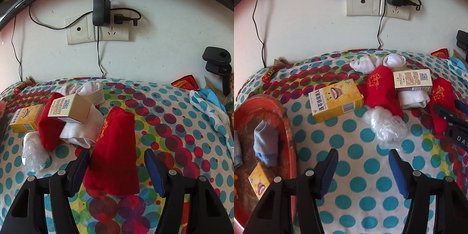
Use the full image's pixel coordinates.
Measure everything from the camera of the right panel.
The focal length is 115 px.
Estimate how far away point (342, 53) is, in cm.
28.9
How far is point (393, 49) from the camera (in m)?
0.311
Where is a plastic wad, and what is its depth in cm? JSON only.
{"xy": [385, 125], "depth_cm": 15.6}
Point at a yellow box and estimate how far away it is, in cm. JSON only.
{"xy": [335, 101], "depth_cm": 17.8}
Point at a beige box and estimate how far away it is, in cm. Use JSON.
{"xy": [412, 79], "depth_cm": 15.8}
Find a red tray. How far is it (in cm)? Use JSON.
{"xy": [290, 132], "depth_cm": 14.1}
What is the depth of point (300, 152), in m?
0.167
